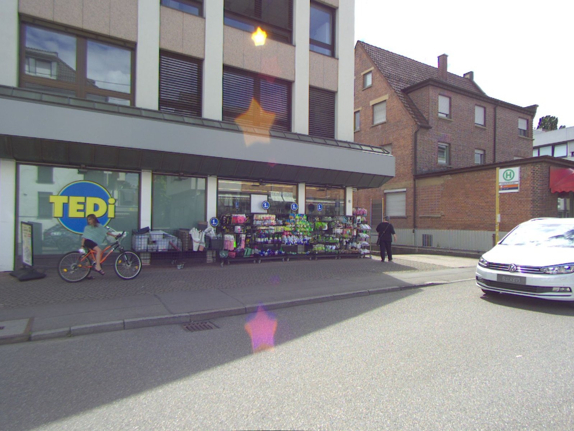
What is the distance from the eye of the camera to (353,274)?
373 inches

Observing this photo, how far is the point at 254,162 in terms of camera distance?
10.4 m

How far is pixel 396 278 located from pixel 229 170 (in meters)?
5.38

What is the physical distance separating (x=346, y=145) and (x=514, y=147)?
72.3 ft

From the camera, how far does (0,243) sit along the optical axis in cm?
792

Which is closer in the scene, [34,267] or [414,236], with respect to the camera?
[34,267]

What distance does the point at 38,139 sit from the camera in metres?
7.56

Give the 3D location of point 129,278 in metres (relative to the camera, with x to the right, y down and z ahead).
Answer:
(-3.51, 1.36, 7.71)

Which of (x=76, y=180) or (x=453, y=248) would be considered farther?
(x=453, y=248)

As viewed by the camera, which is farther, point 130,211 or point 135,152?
point 130,211

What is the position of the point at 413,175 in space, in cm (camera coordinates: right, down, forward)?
(770, -231, 2190)

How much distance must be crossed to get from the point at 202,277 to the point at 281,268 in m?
2.48

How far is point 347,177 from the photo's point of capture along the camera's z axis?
1251 cm

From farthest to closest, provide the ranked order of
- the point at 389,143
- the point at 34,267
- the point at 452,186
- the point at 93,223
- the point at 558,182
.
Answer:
the point at 389,143 → the point at 452,186 → the point at 558,182 → the point at 34,267 → the point at 93,223

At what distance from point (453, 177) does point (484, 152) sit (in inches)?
320

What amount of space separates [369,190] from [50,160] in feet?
66.7

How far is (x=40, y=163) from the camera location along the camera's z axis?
837cm

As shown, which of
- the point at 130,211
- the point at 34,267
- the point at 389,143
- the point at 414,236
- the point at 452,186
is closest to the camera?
the point at 34,267

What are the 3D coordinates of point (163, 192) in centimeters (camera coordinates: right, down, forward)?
(-356, -64, 999)

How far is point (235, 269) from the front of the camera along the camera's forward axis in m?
9.33

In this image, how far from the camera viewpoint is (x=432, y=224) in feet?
68.2

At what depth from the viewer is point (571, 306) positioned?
6.55 meters

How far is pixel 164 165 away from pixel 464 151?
21.7m
